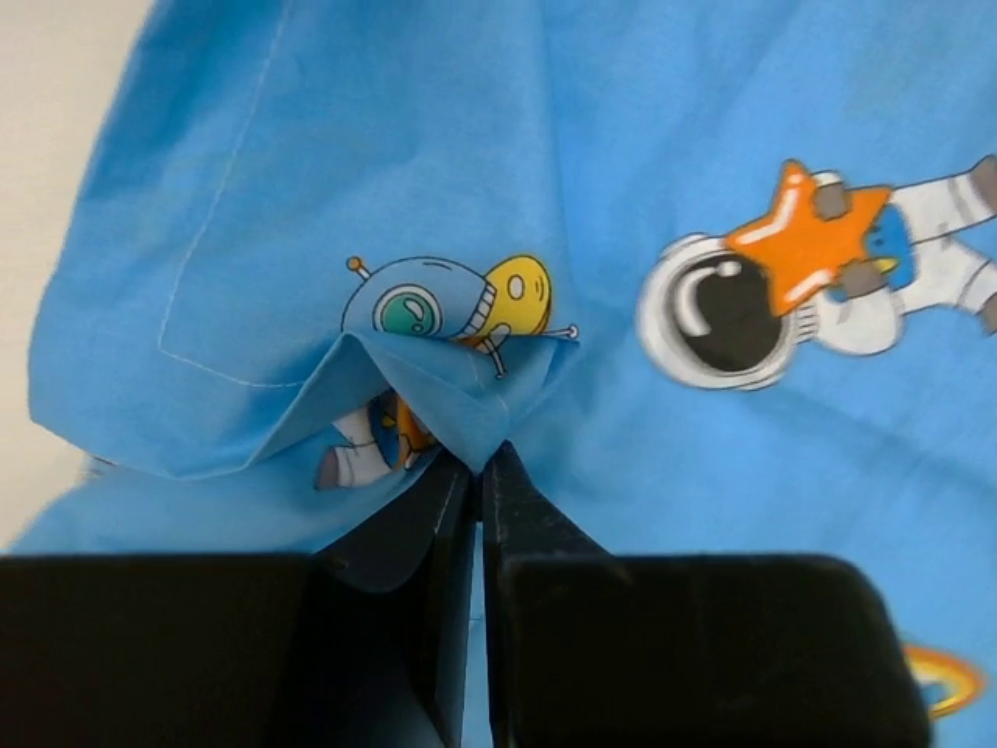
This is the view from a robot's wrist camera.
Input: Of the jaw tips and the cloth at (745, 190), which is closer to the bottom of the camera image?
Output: the jaw tips
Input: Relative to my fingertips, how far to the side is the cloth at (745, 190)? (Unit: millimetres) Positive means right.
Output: 57
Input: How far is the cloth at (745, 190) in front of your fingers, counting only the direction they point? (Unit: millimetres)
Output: 29
